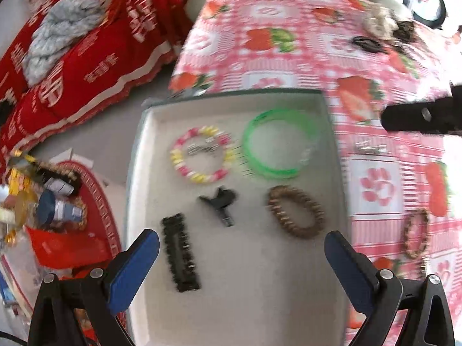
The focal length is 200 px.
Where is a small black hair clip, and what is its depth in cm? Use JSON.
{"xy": [225, 197], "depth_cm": 18.5}
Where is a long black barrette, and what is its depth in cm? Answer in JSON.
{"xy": [180, 258], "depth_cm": 17.6}
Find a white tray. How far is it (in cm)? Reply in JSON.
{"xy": [269, 305], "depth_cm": 15.8}
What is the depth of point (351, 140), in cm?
20.4
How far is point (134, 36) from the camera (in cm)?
62.4
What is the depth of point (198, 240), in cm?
18.6
